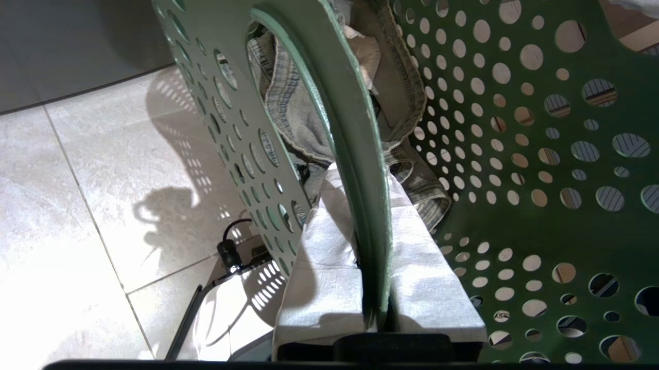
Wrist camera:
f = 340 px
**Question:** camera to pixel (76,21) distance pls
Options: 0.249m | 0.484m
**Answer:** 0.484m

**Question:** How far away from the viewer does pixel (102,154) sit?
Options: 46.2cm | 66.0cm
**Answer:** 66.0cm

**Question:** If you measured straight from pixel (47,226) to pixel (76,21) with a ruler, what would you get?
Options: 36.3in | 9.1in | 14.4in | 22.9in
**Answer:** 14.4in

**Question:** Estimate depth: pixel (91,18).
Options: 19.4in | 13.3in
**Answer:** 19.4in

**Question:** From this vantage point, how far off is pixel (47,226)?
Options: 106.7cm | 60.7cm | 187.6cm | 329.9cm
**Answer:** 60.7cm

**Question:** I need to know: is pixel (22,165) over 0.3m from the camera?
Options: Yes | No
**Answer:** Yes

